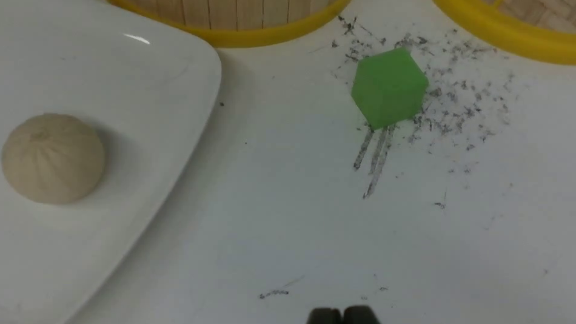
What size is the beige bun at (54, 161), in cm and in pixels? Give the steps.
Real size ≈ 4.9 cm
Opposite edges: (54, 113), (54, 204)
Size in the image = 204 - 113 = 91 px
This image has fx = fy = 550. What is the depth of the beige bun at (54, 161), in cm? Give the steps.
Depth = focal length * real size / size in the image = 550 * 4.9 / 91 = 29.6 cm
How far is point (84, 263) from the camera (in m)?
0.298
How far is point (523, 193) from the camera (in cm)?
35.3
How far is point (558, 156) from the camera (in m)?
0.370
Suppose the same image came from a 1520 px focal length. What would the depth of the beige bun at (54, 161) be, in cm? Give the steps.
Depth = focal length * real size / size in the image = 1520 * 4.9 / 91 = 81.8 cm
